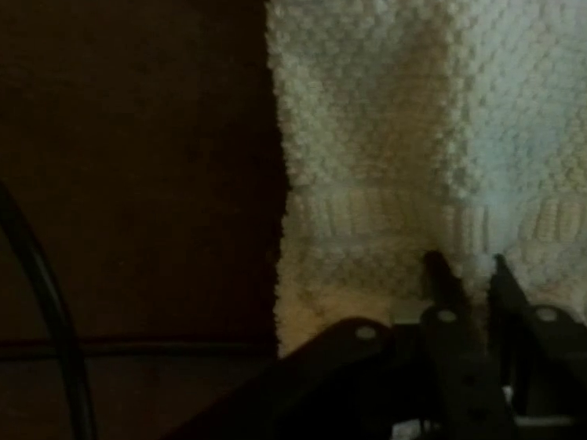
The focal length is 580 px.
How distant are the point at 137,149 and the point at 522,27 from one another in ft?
0.375

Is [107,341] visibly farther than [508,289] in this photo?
Yes

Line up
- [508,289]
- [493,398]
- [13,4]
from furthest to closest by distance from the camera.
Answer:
[13,4]
[508,289]
[493,398]

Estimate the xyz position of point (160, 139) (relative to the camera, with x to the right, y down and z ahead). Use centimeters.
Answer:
(-3.9, -2.4, 17.9)

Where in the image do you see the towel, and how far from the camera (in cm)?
(469, 118), 14.3 cm

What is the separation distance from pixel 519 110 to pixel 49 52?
0.133m

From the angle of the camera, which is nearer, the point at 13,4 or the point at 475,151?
the point at 475,151

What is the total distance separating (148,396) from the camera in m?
0.189

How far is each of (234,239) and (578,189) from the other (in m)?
0.104

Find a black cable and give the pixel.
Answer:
(27, 244)

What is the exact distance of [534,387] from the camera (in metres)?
0.117

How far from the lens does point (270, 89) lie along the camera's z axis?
7.06 inches

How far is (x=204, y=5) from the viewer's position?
0.175 metres

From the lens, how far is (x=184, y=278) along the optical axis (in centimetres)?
18.4

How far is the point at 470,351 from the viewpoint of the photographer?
106 mm

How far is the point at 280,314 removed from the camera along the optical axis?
178 millimetres

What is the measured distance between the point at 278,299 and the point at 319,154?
0.047 metres

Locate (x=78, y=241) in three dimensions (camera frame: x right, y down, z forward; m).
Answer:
(-0.063, 0.007, 0.180)

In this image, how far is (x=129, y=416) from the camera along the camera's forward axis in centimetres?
18.9
